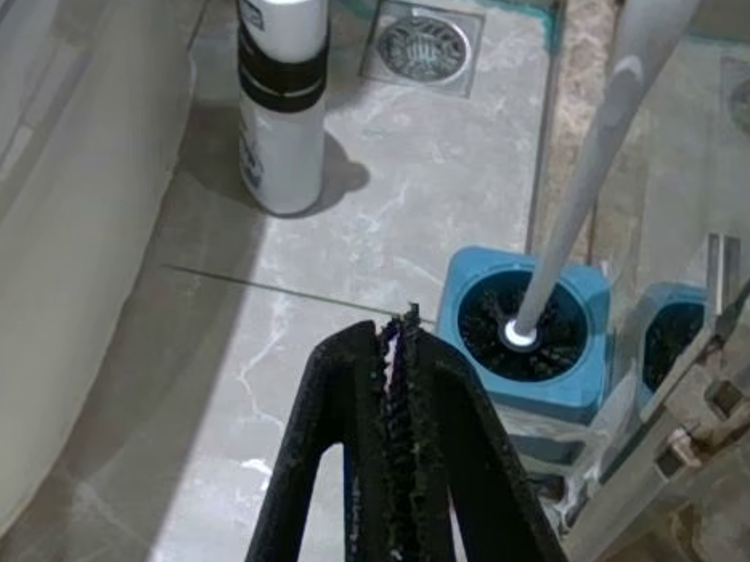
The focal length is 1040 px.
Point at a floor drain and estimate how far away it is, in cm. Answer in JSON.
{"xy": [424, 48], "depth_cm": 86.7}
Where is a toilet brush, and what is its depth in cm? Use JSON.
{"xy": [524, 305], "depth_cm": 55.5}
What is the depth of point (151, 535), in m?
0.706
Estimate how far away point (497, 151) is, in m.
0.825
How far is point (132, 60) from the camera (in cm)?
68.9
